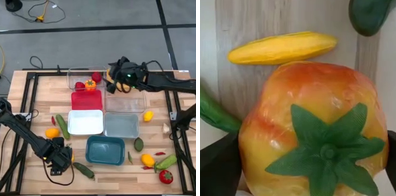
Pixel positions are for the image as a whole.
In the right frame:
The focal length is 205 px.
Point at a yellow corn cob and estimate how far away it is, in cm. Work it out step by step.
Location: (282, 48)
Endpoints: (227, 57), (337, 41)
Size in pixels = √((337 - 227)² + (57 - 41)²) = 111 px
Real size ≈ 6.6 cm
Depth = focal length · real size / size in pixels = 205 · 6.6 / 111 = 12.2 cm
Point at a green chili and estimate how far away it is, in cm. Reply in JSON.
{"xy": [200, 104], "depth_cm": 12.4}
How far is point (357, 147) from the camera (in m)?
0.080
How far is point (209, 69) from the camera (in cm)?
12.9
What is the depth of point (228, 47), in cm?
12.6
